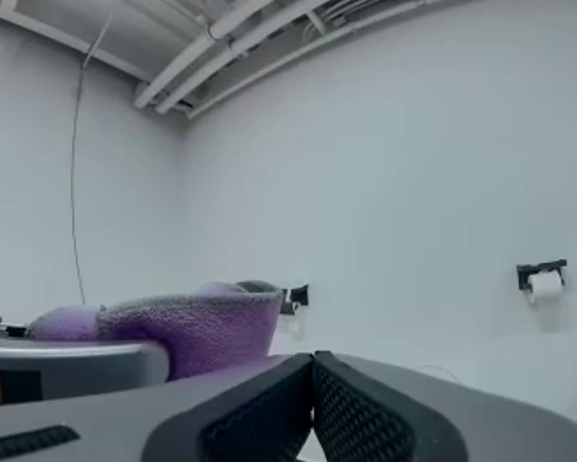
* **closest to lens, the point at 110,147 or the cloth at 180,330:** the cloth at 180,330
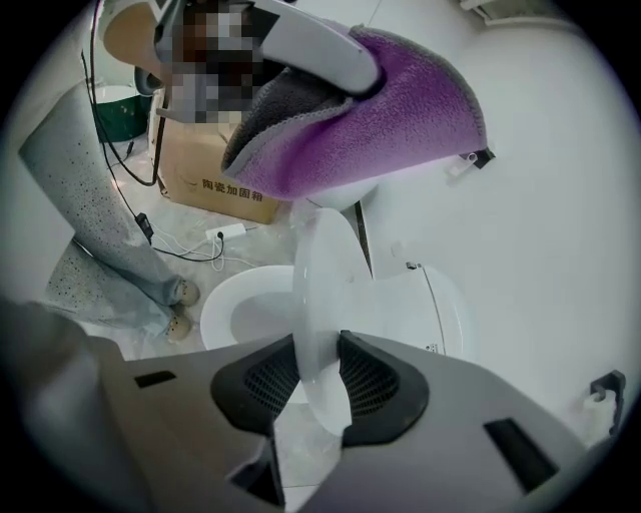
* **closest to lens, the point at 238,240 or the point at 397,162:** the point at 397,162
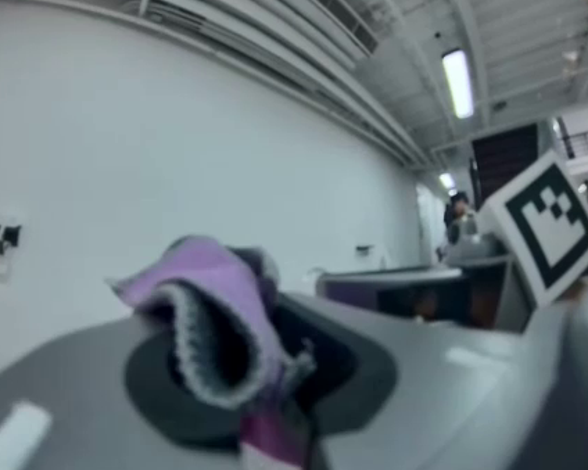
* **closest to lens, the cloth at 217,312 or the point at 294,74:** the cloth at 217,312
